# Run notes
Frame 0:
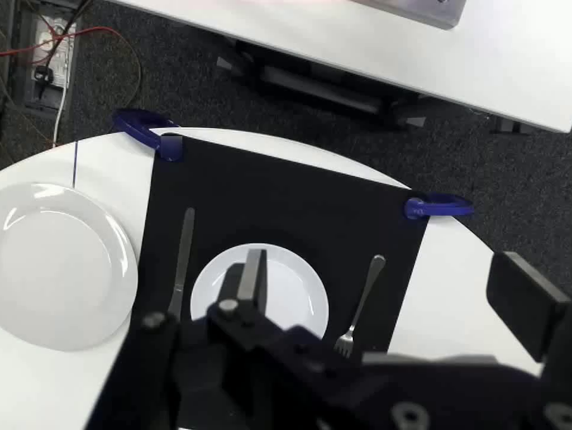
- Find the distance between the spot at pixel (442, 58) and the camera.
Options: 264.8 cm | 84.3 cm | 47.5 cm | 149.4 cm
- 47.5 cm
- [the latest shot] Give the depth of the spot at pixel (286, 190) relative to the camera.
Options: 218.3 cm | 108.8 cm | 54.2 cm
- 54.2 cm
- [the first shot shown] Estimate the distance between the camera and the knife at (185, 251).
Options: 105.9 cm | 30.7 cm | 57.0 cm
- 57.0 cm
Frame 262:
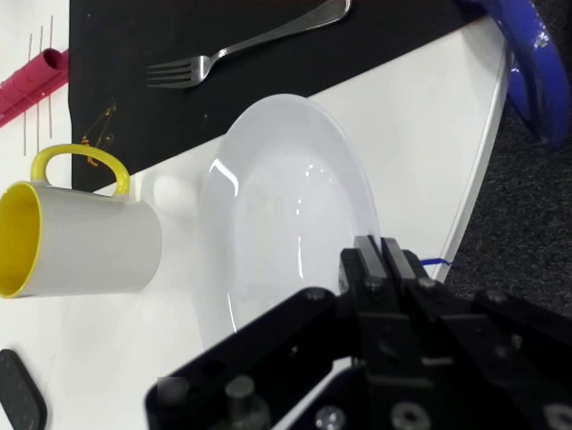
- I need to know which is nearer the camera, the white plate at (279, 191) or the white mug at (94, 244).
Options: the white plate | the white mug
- the white plate
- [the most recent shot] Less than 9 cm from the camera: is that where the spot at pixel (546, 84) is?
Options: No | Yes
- No
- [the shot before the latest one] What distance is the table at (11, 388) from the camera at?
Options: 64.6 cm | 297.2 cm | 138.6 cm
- 64.6 cm
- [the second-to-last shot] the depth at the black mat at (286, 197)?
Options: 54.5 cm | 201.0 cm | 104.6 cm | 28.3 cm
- 54.5 cm
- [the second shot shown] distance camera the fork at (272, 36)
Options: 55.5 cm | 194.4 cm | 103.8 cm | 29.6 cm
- 29.6 cm
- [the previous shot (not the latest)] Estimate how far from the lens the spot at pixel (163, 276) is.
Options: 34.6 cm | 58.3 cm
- 58.3 cm
